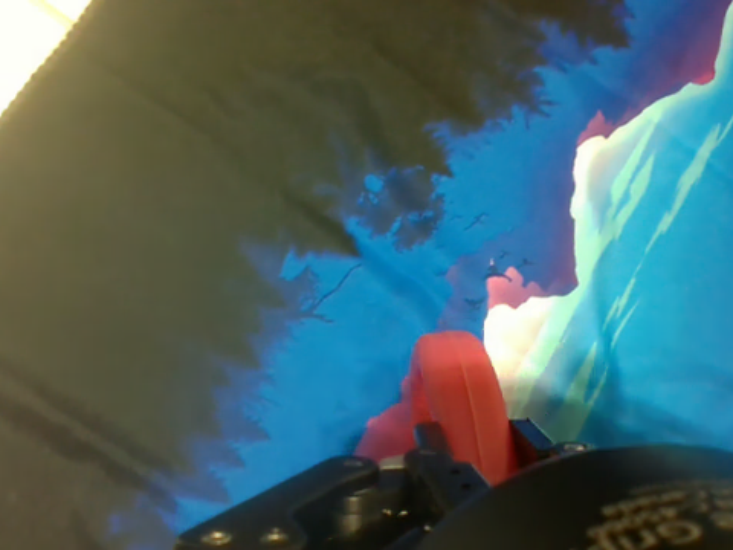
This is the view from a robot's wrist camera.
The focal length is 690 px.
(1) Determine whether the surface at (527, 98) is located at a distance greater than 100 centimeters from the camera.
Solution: nope
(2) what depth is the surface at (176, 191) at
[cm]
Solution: approximately 49.0 centimeters
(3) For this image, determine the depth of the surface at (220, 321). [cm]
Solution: approximately 48.2 centimeters
